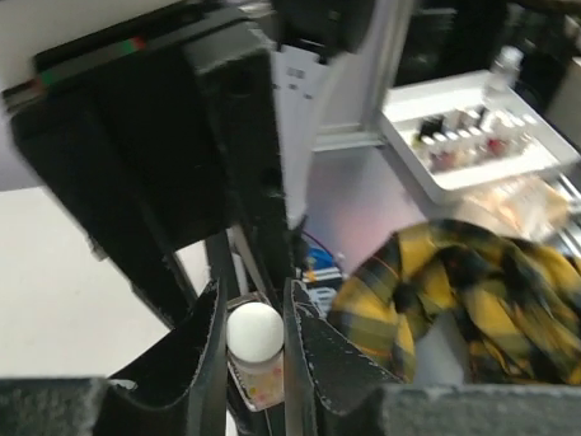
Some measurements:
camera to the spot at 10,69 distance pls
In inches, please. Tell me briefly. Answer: Relative to the camera, the spot at 10,69 sits at a depth of 5.0 inches.
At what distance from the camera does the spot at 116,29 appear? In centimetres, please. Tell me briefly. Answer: From where the picture was taken, the spot at 116,29 is about 13.1 centimetres away.
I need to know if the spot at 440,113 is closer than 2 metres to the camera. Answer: yes
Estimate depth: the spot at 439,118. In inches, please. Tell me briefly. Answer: From the viewpoint of this photo, the spot at 439,118 is 32.6 inches away.
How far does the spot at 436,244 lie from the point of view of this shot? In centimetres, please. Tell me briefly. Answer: From where the picture was taken, the spot at 436,244 is about 62.5 centimetres away.
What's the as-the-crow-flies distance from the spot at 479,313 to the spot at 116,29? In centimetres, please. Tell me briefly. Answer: Between the spot at 479,313 and the spot at 116,29, the distance is 58.1 centimetres.
